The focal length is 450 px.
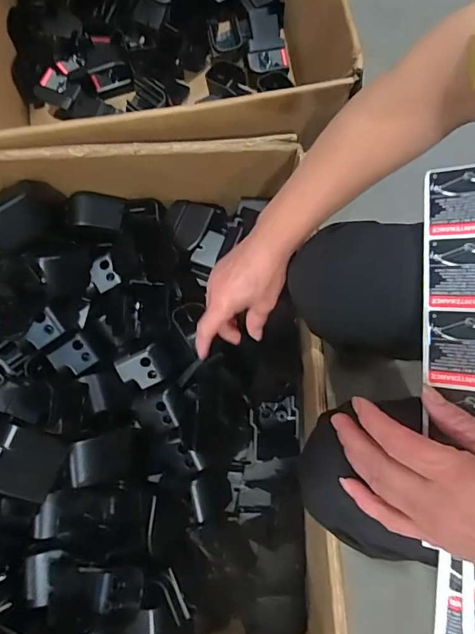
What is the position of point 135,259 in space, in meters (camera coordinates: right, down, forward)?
(-0.150, -0.086, 0.635)

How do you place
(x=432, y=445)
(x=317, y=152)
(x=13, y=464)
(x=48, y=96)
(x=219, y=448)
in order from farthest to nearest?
(x=48, y=96) → (x=219, y=448) → (x=13, y=464) → (x=317, y=152) → (x=432, y=445)

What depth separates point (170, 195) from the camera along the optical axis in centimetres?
62.8

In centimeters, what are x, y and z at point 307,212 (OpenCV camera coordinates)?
(5.8, -8.9, 36.9)

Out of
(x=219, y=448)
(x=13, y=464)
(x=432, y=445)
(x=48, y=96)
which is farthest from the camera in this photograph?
(x=48, y=96)

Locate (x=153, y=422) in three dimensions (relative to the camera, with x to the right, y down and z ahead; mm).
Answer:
(-113, 135, 608)

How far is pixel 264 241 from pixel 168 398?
0.960 feet

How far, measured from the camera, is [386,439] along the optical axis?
0.288 meters

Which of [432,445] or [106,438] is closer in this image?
[432,445]

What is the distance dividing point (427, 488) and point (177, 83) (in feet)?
2.567

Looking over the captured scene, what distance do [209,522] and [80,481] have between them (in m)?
0.171

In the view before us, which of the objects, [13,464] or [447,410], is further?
[13,464]

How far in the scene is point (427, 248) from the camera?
1.086 ft

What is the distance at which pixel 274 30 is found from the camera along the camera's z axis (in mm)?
762

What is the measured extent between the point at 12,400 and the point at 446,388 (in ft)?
1.558

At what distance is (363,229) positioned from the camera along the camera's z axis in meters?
0.401

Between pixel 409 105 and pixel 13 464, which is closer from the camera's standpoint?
pixel 409 105

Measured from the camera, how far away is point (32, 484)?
0.510m

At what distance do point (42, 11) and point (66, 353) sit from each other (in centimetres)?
68.0

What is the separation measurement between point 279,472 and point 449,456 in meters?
0.349

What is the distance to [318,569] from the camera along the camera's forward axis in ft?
1.892

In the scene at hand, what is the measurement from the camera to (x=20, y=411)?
1.768 ft

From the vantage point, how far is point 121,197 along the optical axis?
627mm
